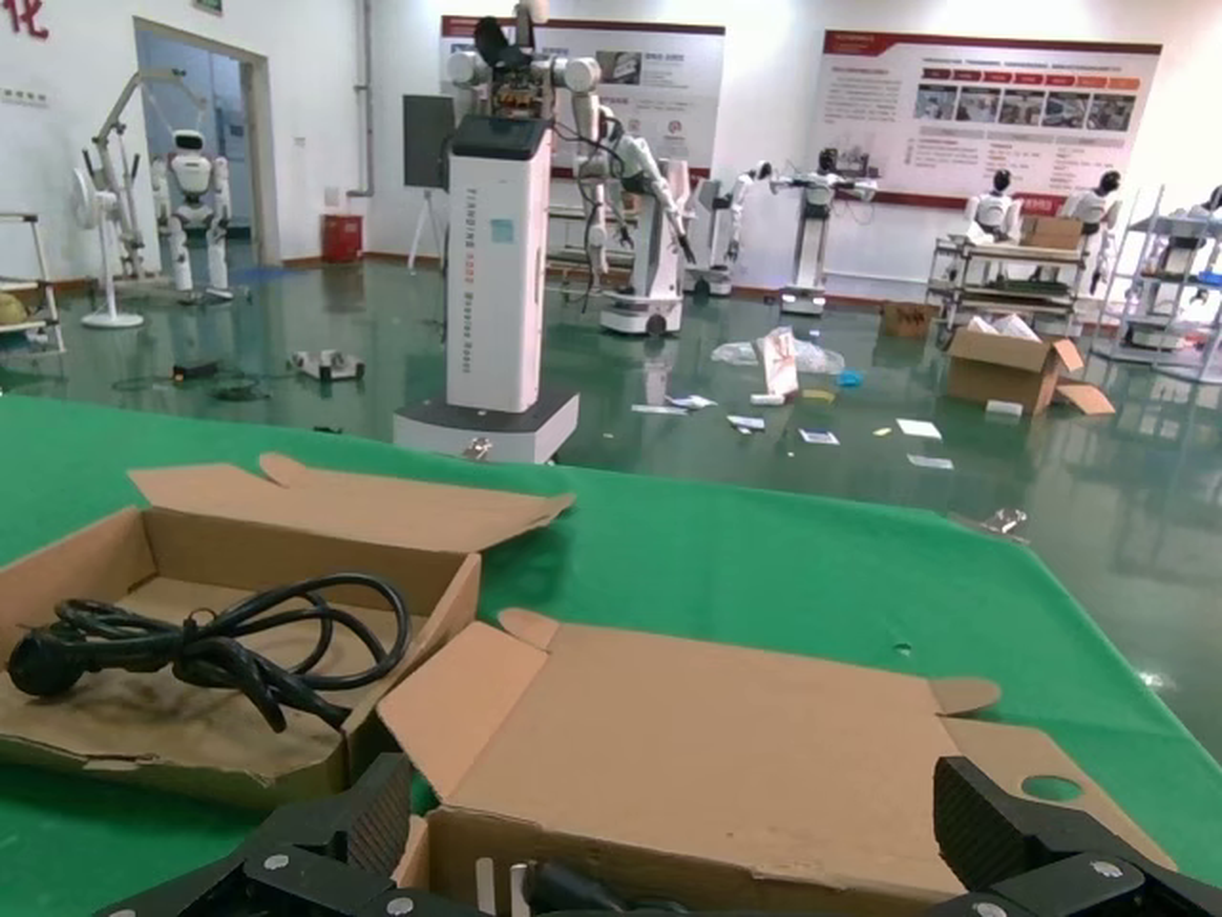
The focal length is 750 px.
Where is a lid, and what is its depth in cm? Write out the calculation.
Location: (367, 507)
Opposite edges: (132, 471), (533, 527)
Span in the image = sqrt((533 - 132)^2 + (527 - 471)^2) = 405 px
Actual span: about 30.8 cm
Depth = focal length * actual span / span in the image = 750 * 30.8 / 405 = 57.0 cm
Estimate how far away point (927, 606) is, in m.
0.575
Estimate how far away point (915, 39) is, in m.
6.072
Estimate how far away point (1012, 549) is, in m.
0.679
